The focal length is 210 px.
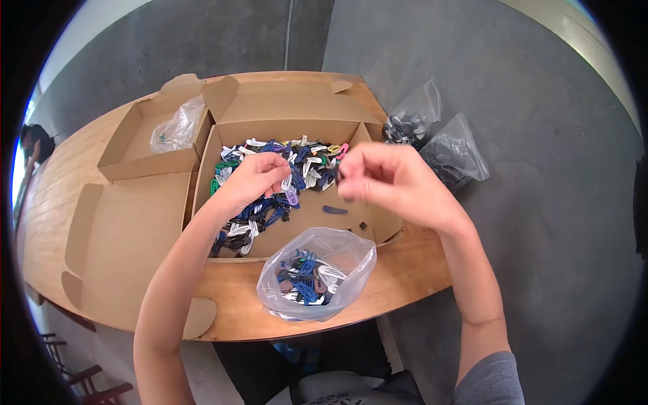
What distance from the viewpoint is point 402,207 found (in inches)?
6.75

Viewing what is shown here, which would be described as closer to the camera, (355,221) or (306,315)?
(306,315)

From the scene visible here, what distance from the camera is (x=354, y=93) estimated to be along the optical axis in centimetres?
63.7

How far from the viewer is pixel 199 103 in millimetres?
366

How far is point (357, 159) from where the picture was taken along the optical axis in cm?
19.1

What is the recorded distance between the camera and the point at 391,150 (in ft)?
0.56

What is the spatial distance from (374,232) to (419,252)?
10.1cm

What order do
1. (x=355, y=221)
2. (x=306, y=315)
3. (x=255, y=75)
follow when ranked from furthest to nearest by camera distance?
1. (x=255, y=75)
2. (x=355, y=221)
3. (x=306, y=315)

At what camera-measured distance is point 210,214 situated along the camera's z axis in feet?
0.73

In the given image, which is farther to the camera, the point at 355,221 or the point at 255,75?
the point at 255,75

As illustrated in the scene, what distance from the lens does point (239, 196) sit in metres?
0.24

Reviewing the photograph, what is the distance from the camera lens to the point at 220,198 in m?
0.23

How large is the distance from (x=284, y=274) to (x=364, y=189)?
0.16m

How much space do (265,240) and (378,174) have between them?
22.9 centimetres

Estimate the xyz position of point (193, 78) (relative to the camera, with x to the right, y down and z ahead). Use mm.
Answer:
(-412, -376, 424)

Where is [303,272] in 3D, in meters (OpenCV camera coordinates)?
(-0.039, 0.088, 0.261)

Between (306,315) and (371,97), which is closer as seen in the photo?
(306,315)

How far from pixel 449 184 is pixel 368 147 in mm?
256

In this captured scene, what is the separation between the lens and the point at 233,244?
12.72 inches

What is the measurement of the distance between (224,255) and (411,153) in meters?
0.32

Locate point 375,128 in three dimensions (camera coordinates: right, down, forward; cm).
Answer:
(12.1, -22.1, 56.2)

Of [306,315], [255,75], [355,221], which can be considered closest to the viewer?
[306,315]

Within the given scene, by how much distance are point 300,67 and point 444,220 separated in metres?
1.33
